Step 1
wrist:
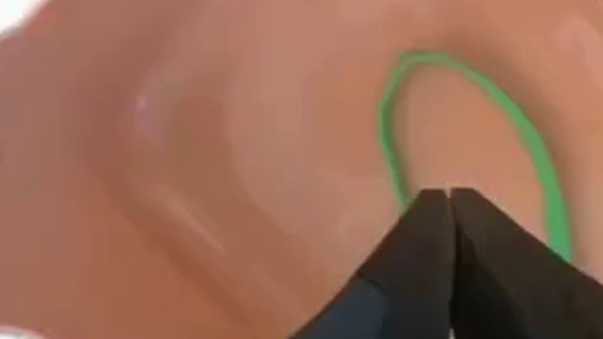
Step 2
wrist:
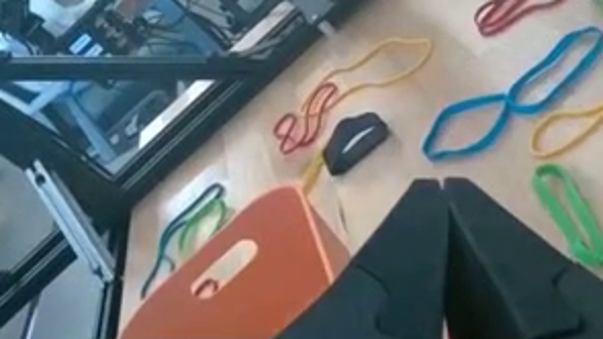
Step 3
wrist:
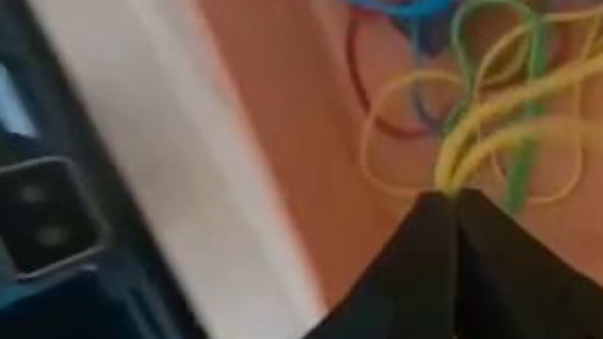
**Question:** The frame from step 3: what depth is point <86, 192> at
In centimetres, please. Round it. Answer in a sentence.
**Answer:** Point <86, 192> lies at roughly 28 cm from the camera.

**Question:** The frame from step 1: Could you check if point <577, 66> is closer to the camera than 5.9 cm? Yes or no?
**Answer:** no

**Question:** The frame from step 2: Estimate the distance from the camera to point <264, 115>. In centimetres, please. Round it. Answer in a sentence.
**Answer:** Looking through the camera, point <264, 115> is about 69 cm away.

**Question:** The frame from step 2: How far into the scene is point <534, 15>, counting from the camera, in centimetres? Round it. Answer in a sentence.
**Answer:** The z-distance from the camera to point <534, 15> is 46 cm.

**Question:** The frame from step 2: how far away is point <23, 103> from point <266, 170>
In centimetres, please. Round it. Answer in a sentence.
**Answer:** As the crow flies, point <266, 170> to point <23, 103> is 28 cm.

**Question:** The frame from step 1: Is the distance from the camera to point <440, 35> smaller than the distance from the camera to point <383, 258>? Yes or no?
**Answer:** no

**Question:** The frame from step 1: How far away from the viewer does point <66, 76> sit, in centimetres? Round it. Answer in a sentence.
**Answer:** Seen from the camera, point <66, 76> lies at a depth of 14 cm.

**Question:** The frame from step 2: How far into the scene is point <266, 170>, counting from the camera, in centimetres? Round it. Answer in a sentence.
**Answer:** The picture puts point <266, 170> at a depth of 60 cm.

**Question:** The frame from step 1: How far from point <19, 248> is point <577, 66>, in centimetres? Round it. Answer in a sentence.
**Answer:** A straight line from point <577, 66> to point <19, 248> would be 12 cm long.

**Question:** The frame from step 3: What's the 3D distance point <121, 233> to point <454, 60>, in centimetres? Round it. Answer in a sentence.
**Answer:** distance from point <121, 233> to point <454, 60> is roughly 16 cm

